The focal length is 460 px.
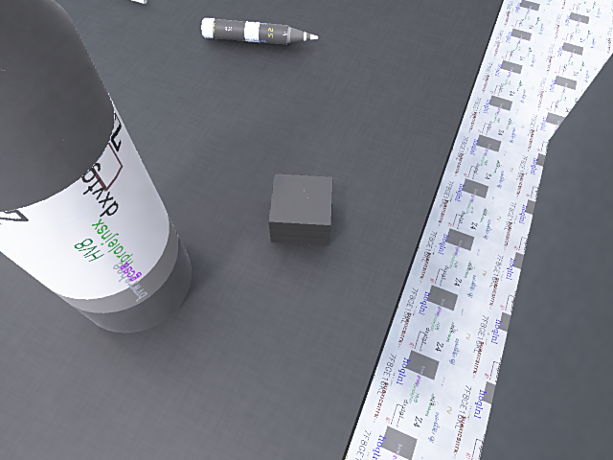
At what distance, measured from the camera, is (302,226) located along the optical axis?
303 millimetres

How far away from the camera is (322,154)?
0.365 m

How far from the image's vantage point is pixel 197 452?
0.856 feet

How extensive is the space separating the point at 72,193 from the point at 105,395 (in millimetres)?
158

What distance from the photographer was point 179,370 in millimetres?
283

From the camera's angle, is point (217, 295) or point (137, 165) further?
point (217, 295)

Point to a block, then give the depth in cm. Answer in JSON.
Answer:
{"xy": [301, 209], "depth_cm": 30.4}

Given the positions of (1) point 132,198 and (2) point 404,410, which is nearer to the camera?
(1) point 132,198

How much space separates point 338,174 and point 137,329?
0.182m

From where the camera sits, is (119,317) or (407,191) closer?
(119,317)

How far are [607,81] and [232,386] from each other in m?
1.108

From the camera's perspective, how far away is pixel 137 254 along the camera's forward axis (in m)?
0.228

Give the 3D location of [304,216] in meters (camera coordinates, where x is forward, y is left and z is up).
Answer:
(0.302, 0.002, 0.009)

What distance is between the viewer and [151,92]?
0.396 meters

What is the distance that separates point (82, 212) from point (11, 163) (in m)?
0.038

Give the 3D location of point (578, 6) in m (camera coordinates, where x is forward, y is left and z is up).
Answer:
(1.621, -0.969, 0.796)

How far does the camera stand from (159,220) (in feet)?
0.791

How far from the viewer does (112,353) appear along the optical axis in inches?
11.31
